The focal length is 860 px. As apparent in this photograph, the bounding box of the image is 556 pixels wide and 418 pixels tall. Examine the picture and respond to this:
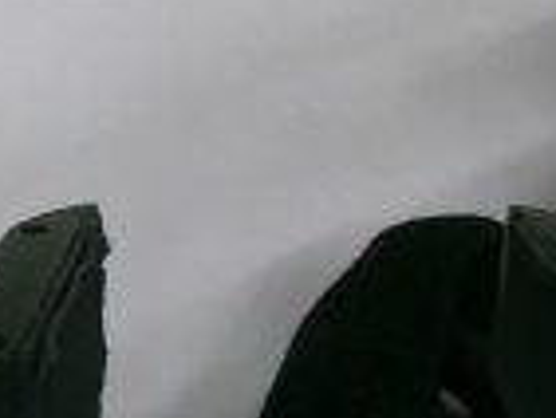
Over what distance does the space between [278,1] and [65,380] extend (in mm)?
145

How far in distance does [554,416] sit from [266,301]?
0.271ft

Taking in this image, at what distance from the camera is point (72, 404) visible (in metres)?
0.086

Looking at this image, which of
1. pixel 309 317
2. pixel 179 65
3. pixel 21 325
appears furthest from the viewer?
pixel 179 65

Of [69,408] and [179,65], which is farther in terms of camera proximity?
[179,65]

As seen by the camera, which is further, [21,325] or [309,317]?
[309,317]

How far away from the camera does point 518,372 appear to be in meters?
0.098

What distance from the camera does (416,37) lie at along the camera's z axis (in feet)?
0.722

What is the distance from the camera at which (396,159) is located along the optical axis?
0.645ft

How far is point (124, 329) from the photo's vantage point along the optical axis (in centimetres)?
15.4

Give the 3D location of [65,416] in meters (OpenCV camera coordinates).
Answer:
(-0.021, 0.021, 0.083)

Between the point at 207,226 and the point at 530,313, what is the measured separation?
87 mm

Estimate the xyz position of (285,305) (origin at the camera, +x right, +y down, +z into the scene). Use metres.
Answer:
(0.001, 0.019, 0.167)

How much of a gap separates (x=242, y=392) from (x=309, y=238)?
3.8cm

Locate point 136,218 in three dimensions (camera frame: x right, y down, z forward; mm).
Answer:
(-28, 2, 166)

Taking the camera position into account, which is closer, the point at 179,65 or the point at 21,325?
the point at 21,325

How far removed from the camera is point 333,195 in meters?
0.185

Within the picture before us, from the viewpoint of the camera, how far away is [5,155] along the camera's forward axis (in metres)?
0.164

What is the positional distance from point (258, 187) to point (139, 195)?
0.026 meters

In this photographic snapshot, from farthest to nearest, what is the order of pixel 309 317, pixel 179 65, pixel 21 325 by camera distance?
pixel 179 65
pixel 309 317
pixel 21 325

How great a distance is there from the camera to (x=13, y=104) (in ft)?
0.561

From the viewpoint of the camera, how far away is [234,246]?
0.170 m
